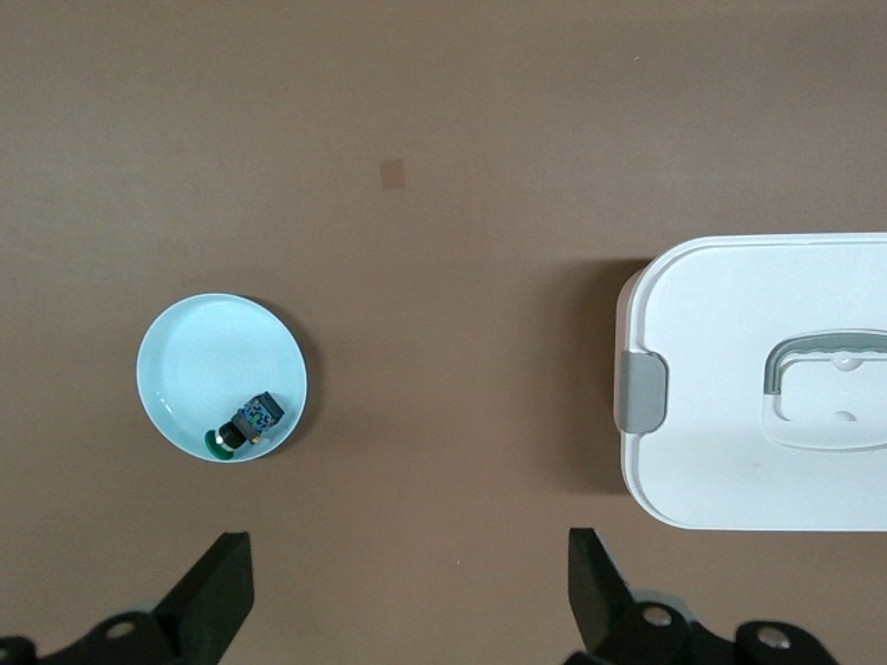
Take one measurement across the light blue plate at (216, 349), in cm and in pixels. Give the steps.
Physical size: about 18.6 cm
Edges: (137, 378), (306, 378)
Apparent size = 306 - 137 = 169 px
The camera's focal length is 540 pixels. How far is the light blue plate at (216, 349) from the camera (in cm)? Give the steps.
Depth = focal length * physical size / apparent size = 540 * 18.6 / 169 = 59.4 cm
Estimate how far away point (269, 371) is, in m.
0.58
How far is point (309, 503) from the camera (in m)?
0.61
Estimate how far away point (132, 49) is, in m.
0.54
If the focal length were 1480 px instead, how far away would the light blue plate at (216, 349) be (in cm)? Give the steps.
Depth = focal length * physical size / apparent size = 1480 * 18.6 / 169 = 162.9 cm
